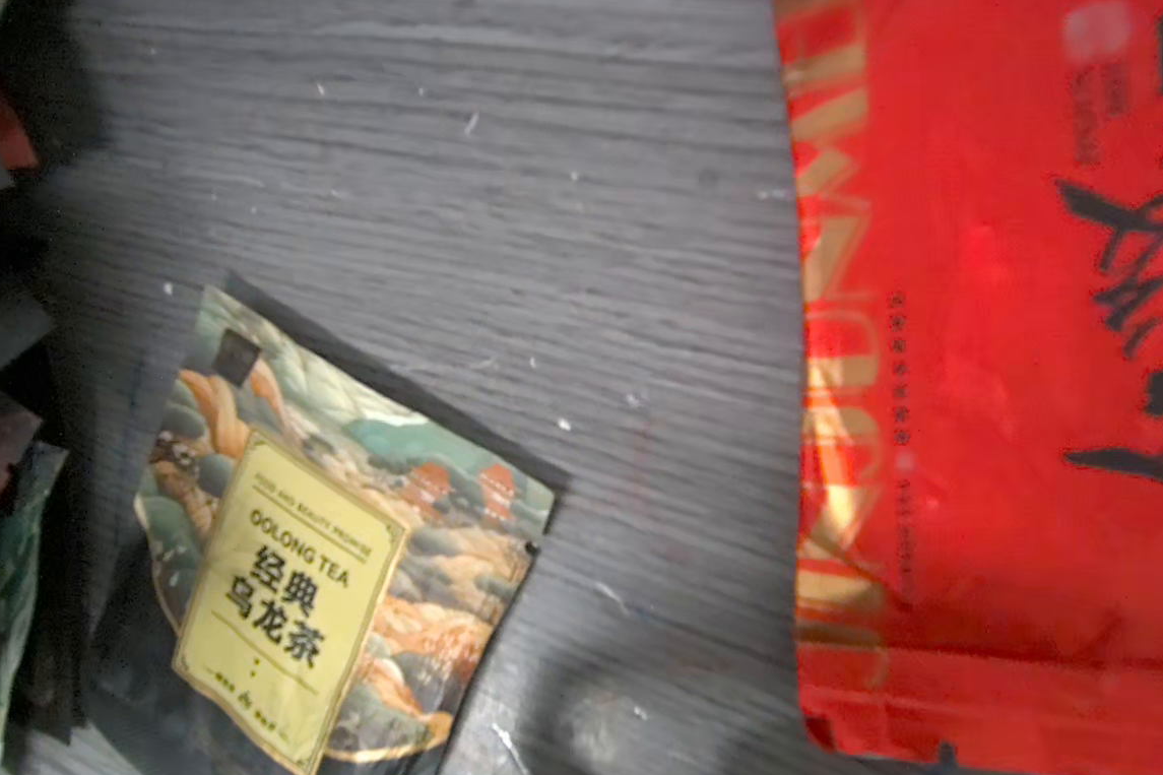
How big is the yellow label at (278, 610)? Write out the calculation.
Physical size ≈ 4.8 cm
Endpoints: (236, 723), (329, 479)
Size in the image = sqrt((329 - 236)^2 + (723 - 479)^2) = 261 px
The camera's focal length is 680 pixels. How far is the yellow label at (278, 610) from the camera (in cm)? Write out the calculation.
Distance from the camera = focal length * physical size / size in the image = 680 * 4.8 / 261 = 12.5 cm
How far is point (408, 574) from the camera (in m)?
0.115
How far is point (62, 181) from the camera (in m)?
0.150
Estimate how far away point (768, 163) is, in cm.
9.7
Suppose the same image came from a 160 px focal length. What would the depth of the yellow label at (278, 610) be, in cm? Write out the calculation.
Distance from the camera = focal length * physical size / size in the image = 160 * 4.8 / 261 = 2.9 cm
